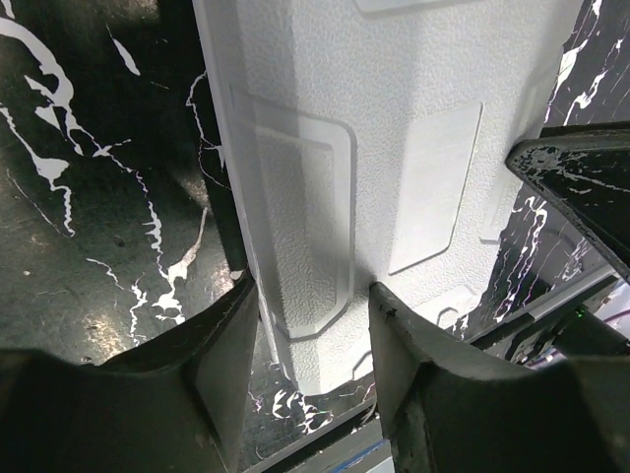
Query: What's the camera depth reading for the surface at (455,95) (mm)?
Result: 112
Query: What's the camera depth reading for the surface at (411,385) (mm)?
Result: 80
Query: What's the camera depth reading for the surface at (416,40) (mm)?
Result: 94
Query: What's the camera depth reading for the surface at (355,82) (mm)?
Result: 93
Query: What's the camera depth reading for the surface at (385,364) (mm)?
Result: 108
Query: What's the camera depth reading for the surface at (325,129) (mm)?
Result: 97
